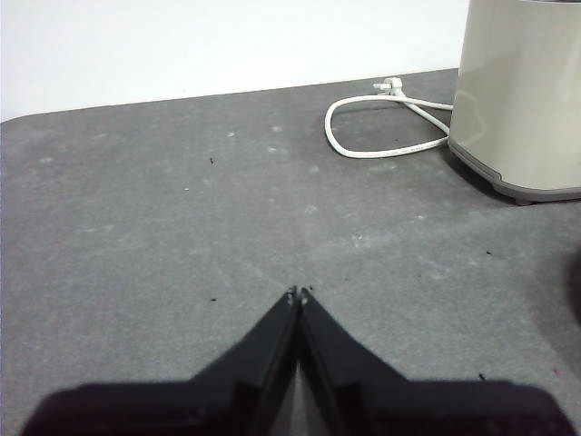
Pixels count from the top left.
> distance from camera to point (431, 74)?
0.779 meters.
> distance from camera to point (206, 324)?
0.284 meters.
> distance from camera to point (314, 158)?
0.499 meters.
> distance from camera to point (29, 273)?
0.341 meters.
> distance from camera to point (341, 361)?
0.085 meters.
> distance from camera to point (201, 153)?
0.527 meters.
